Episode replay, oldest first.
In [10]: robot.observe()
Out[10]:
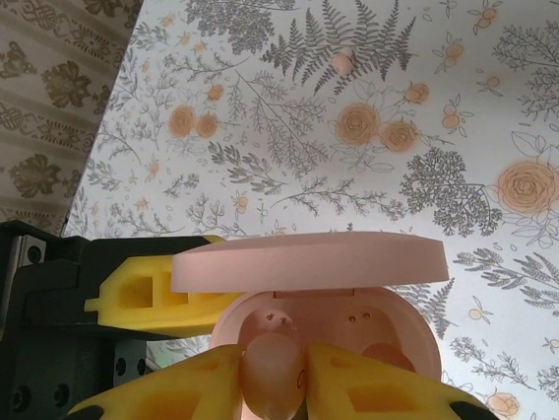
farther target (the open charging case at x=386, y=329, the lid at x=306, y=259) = The open charging case
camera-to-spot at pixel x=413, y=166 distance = 0.332 meters
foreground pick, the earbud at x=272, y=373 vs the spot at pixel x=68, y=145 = The earbud at x=272, y=373
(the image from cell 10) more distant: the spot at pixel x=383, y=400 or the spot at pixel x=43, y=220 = The spot at pixel x=43, y=220
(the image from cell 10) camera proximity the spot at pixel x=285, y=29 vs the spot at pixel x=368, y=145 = The spot at pixel x=368, y=145
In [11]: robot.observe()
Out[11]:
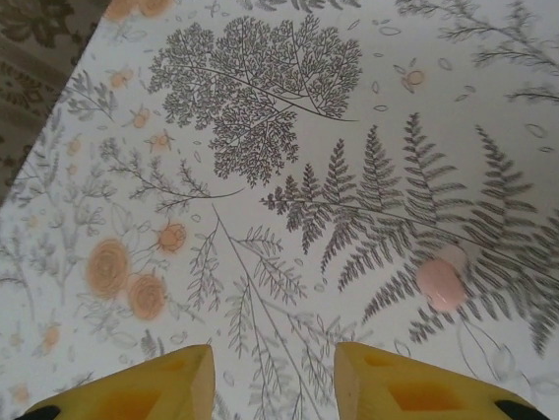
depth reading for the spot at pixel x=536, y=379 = 0.147 meters
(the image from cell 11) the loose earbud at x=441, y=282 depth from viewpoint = 0.168 meters
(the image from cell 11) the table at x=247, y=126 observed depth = 0.229 meters
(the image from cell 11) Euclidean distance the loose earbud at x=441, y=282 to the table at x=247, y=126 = 0.135 meters
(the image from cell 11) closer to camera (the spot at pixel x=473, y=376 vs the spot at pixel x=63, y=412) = The spot at pixel x=63, y=412
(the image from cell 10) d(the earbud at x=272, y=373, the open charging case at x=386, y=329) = 0.034 meters
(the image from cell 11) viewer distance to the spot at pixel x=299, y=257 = 0.197 meters
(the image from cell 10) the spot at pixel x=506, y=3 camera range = 0.315 meters
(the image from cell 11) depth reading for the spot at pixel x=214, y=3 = 0.264 meters
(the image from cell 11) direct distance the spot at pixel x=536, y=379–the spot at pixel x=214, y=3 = 0.278 meters
